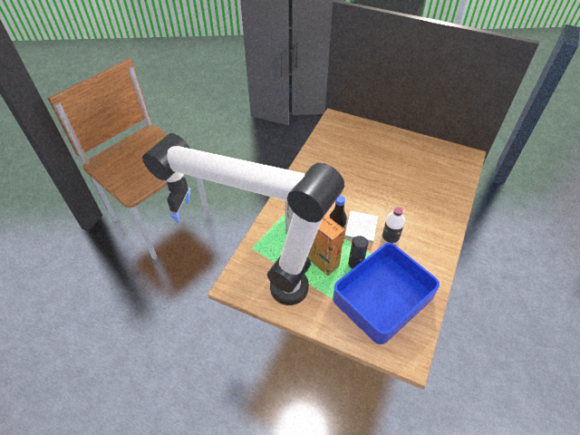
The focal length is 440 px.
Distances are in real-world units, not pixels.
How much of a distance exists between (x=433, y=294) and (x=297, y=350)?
0.881 meters

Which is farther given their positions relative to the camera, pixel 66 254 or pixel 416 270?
pixel 66 254

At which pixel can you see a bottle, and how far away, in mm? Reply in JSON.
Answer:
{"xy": [393, 227], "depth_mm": 1503}

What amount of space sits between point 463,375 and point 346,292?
0.932 meters

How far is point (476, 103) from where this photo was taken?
1752 mm

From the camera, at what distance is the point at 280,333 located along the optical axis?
2.135 metres

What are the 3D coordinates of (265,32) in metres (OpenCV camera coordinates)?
(-0.142, -1.094, 2.621)

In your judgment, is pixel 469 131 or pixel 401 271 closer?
pixel 401 271

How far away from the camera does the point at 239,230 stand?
2.525 meters

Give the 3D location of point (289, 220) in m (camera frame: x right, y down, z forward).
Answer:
(-0.002, 0.011, 1.518)

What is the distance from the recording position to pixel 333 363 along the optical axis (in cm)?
204.0

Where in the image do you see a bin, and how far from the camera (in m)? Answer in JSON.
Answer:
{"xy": [384, 292], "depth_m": 1.461}

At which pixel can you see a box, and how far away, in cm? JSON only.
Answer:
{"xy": [361, 226], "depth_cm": 161.0}

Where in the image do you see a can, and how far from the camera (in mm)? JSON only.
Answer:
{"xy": [358, 250], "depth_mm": 1426}

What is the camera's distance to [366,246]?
55.95 inches

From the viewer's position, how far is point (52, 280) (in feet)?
7.621

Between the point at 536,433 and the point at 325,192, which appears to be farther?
the point at 536,433

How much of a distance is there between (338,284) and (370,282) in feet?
0.458

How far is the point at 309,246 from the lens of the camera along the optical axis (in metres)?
1.208

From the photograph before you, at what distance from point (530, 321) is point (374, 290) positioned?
1.170 meters

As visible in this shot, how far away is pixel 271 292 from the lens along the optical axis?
4.730ft
